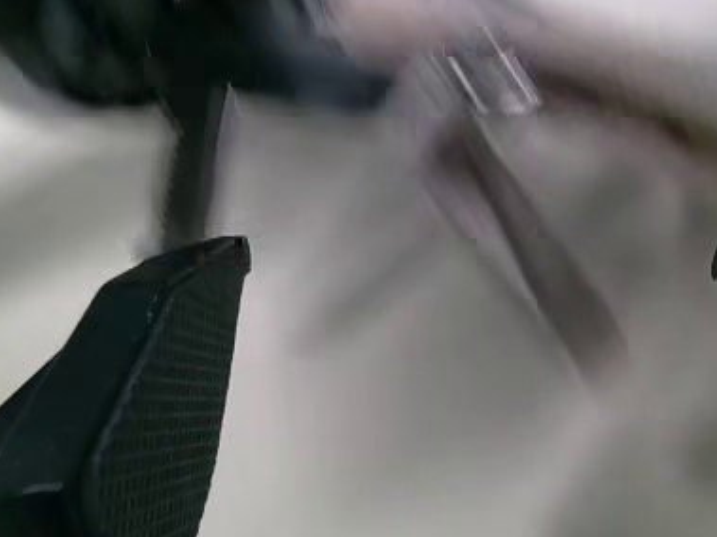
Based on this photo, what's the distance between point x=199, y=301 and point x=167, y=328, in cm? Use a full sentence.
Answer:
The distance of point x=199, y=301 from point x=167, y=328 is about 1.0 cm.
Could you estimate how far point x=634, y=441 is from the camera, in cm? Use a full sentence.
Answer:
Point x=634, y=441 sits 13.2 cm from the camera.
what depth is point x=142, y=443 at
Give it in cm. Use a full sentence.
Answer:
The camera's distance to point x=142, y=443 comes out to 6.8 cm.
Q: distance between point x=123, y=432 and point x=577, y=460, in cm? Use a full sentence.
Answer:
Point x=123, y=432 and point x=577, y=460 sit about 9.3 cm from each other.
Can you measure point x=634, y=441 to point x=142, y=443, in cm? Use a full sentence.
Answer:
As the crow flies, point x=634, y=441 to point x=142, y=443 is 9.4 cm.
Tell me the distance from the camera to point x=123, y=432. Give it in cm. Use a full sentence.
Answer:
The camera sees point x=123, y=432 at a depth of 6.4 cm.
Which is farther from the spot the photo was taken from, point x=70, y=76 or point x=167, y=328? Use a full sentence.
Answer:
Between point x=70, y=76 and point x=167, y=328, the greater distance from the camera belongs to point x=70, y=76.
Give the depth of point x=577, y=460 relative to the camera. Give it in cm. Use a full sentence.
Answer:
From where the picture was taken, point x=577, y=460 is about 13.4 cm away.
